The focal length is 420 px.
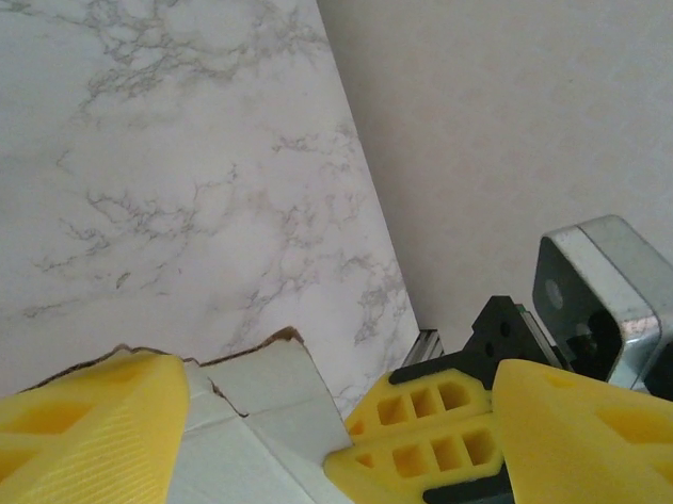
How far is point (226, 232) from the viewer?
1.255 ft

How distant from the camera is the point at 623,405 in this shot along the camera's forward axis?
0.070 metres

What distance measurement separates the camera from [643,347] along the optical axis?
105 mm

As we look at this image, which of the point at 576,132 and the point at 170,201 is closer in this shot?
the point at 170,201

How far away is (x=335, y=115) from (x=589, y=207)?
0.372 meters

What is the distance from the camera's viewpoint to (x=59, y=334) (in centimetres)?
25.9

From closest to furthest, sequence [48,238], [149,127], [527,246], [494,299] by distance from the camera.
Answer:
[494,299]
[48,238]
[149,127]
[527,246]

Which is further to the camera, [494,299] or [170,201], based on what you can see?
[170,201]

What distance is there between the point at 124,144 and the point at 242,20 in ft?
0.712

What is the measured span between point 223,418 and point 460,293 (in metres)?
0.651

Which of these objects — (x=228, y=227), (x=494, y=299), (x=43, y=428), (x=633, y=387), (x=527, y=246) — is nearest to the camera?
(x=43, y=428)

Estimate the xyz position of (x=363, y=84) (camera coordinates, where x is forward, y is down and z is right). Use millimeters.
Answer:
(643, -259, 41)

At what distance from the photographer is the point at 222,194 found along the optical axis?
0.385 metres

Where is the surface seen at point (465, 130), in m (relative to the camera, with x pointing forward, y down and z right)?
(0.605, -0.177, 0.188)

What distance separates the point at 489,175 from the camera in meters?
0.616

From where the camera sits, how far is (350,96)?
65.9cm

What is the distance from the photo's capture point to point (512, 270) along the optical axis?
2.166 ft

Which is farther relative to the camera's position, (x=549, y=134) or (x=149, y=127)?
(x=549, y=134)

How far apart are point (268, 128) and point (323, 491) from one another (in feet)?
1.224

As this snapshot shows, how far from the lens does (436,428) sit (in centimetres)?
14.6

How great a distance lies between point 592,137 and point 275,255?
435mm

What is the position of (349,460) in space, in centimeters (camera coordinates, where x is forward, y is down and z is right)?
(14.4, 7.2, 0.4)

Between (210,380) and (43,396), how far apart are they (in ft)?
0.141
